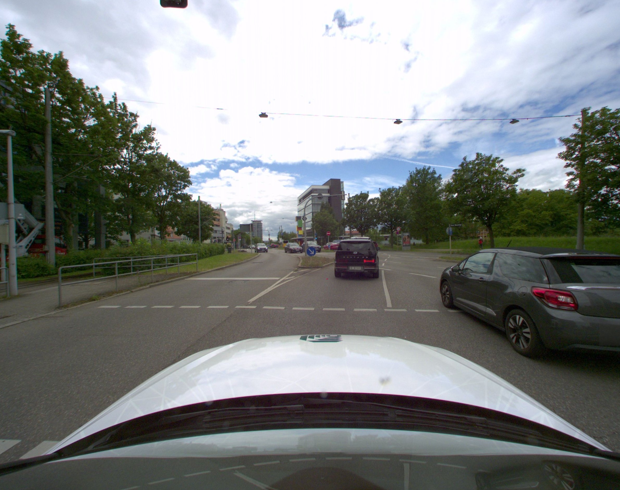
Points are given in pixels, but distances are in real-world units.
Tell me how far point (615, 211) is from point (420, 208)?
82.8 ft

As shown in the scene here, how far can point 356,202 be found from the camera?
44.7 metres

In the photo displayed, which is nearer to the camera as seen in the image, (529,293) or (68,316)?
(529,293)

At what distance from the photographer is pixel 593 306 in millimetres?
2753

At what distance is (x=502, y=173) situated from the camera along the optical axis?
897 inches

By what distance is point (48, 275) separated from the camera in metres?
14.5

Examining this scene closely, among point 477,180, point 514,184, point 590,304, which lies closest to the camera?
point 590,304

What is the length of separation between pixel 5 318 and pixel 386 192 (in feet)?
130

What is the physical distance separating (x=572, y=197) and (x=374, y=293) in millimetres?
20139

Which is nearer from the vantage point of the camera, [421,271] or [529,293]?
[529,293]

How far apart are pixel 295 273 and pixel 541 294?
35.9 feet

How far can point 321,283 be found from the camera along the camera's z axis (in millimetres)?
10032

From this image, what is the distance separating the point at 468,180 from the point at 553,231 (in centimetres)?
4665

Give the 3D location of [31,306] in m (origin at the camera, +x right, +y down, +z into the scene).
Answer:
(-7.53, 1.64, 7.11)

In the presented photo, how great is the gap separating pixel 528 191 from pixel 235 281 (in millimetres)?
87771

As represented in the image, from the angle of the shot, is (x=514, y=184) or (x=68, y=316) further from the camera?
(x=514, y=184)

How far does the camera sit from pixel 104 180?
709 inches

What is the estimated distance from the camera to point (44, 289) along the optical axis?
1022cm

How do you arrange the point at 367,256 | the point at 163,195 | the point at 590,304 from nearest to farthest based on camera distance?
the point at 590,304, the point at 367,256, the point at 163,195

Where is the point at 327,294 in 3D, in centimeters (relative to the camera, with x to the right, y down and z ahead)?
(55, 148, 772)

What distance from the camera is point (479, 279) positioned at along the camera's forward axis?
4.42 meters

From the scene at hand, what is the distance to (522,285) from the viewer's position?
3.50 metres

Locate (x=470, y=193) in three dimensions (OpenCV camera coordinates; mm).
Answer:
(15450, -4926, 23770)
